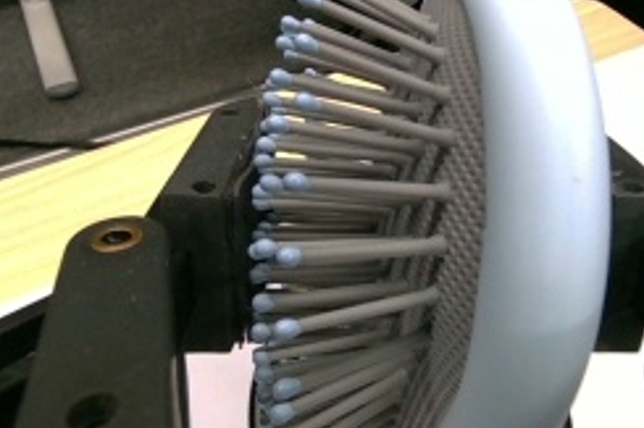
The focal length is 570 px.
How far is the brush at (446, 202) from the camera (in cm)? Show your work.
Physical size ≈ 4.8 cm
Endpoints: (253, 202), (608, 202)
Apparent size = 608 - 253 = 355 px
Depth = focal length × physical size / apparent size = 570 × 4.8 / 355 = 7.7 cm
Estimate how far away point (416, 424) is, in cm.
7.8
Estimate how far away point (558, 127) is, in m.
0.067
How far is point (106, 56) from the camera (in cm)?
135.4
